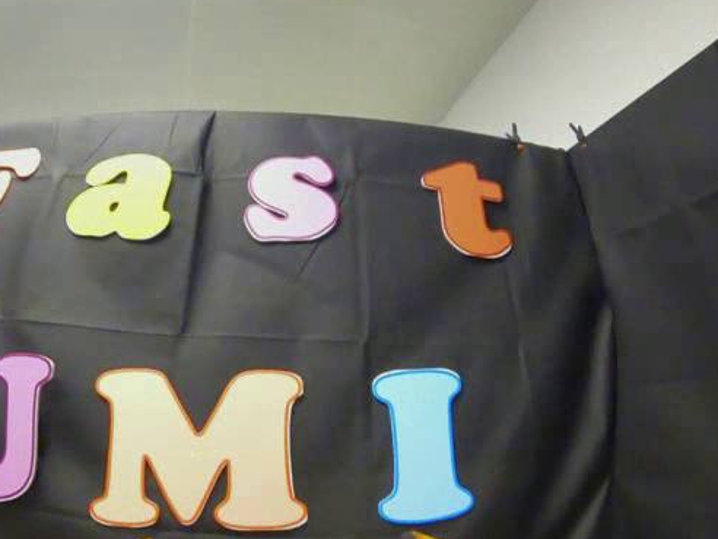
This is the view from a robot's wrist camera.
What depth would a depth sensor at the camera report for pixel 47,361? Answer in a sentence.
Pixel 47,361 is at a depth of 61.0 cm.

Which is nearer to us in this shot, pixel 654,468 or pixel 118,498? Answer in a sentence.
Comparing how far pixel 654,468 and pixel 118,498 are from the camera, the nearer is pixel 118,498.

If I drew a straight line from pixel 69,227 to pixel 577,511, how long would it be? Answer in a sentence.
Measured point to point, pixel 69,227 and pixel 577,511 are 116.5 cm apart.

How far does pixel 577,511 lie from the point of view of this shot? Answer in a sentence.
The range from the camera to pixel 577,511 is 75.5 cm.

